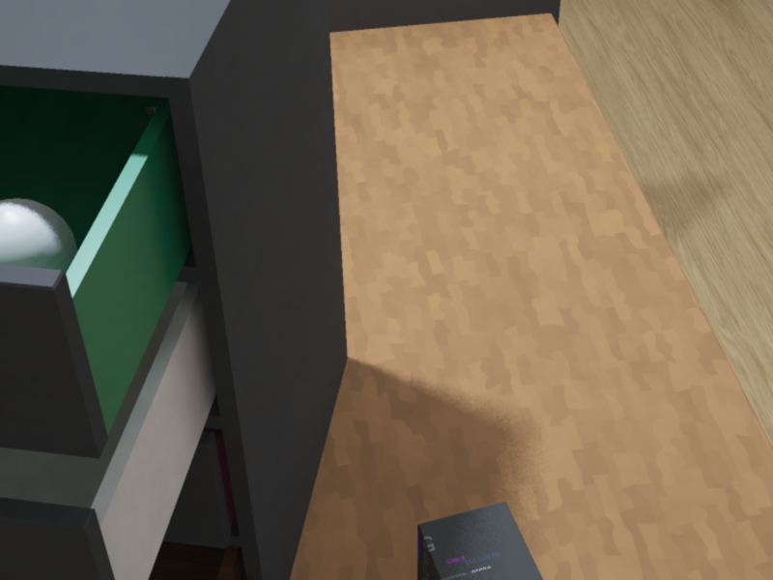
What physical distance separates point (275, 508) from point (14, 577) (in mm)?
294

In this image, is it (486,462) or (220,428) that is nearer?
(220,428)

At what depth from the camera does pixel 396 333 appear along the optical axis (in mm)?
1107

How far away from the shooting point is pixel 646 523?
94.1cm

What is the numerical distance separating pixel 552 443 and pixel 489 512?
0.170 m

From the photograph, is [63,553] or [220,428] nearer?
[63,553]

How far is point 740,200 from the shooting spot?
2342mm

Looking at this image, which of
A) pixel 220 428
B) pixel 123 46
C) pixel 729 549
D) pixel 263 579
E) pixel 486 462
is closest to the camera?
pixel 123 46

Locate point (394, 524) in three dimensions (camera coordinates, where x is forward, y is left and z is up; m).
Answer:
(0.944, -0.006, -0.185)

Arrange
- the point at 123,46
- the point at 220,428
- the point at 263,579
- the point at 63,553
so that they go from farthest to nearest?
the point at 263,579 > the point at 220,428 > the point at 123,46 > the point at 63,553

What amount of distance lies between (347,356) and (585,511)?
26.1cm

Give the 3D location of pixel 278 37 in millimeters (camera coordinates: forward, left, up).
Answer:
(713, 64, 151)

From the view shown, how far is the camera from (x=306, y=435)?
922 mm

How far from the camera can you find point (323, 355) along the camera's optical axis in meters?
0.960

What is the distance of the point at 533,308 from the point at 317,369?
27.4 cm

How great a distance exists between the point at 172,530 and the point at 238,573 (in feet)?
0.244

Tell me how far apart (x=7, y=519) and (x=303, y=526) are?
441mm

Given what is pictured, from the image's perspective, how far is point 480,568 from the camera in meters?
0.816

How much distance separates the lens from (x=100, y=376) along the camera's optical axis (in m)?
0.525

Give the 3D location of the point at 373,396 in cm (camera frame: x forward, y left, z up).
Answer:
(104.8, 1.1, -9.4)

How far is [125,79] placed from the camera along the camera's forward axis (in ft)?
1.825

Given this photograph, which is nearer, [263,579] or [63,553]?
[63,553]

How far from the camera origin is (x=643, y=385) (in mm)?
1053
